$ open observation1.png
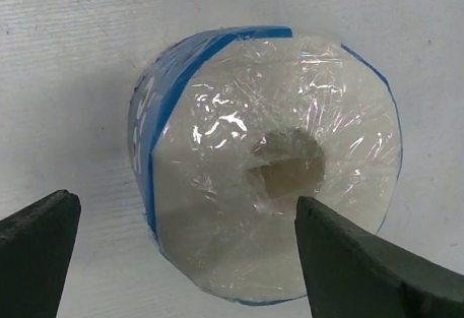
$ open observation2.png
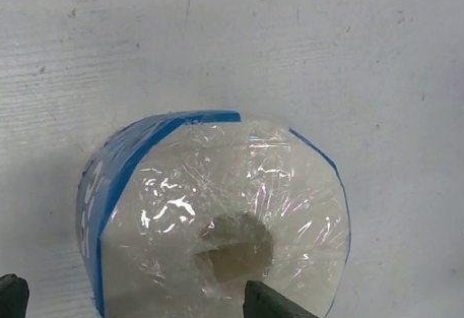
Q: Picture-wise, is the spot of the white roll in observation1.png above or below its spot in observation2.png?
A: above
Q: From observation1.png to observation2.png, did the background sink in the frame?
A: yes
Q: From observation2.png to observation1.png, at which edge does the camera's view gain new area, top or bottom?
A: bottom
